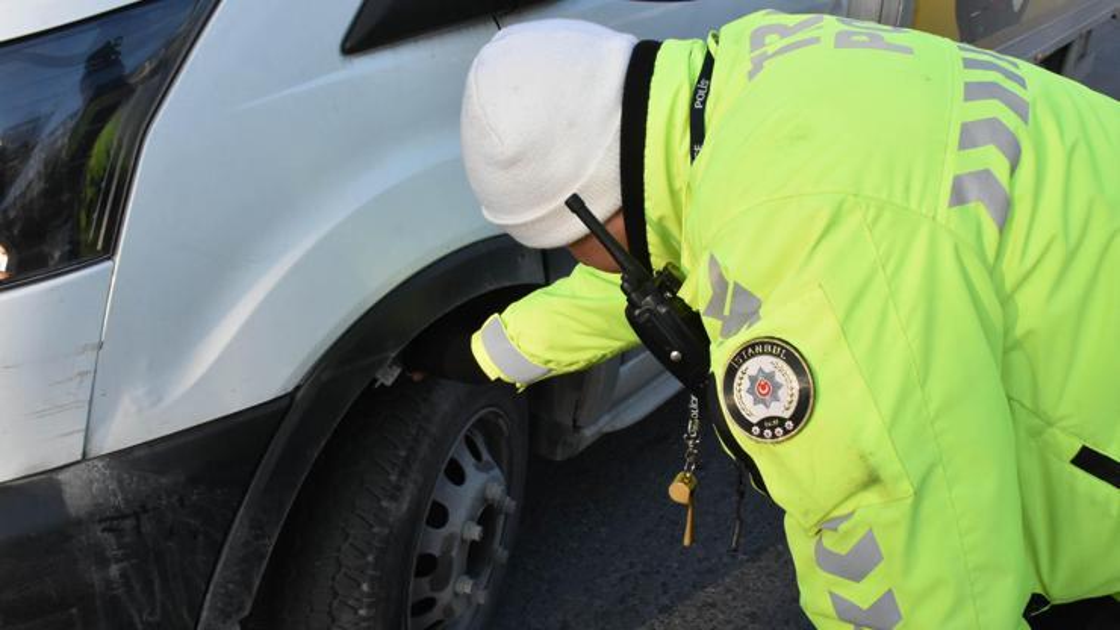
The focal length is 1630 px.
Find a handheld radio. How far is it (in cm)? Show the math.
Location: (656, 309)
Endpoints: (577, 194), (704, 382)
Size in the image = √((704 - 577)² + (382 - 194)²) = 227 px
Physical size ≈ 22.2 cm
Distance from the camera = focal length × physical size / size in the image = 1630 × 22.2 / 227 = 159.4 cm
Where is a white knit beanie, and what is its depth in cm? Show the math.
Location: (547, 126)
Endpoints: (528, 244), (562, 20)
Size in the image = √((562 - 528)² + (244 - 20)²) = 227 px
Physical size ≈ 20.8 cm
Distance from the camera = focal length × physical size / size in the image = 1630 × 20.8 / 227 = 149.4 cm
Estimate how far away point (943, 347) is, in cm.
130.3
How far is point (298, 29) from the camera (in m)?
1.772
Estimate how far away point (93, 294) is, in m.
1.628
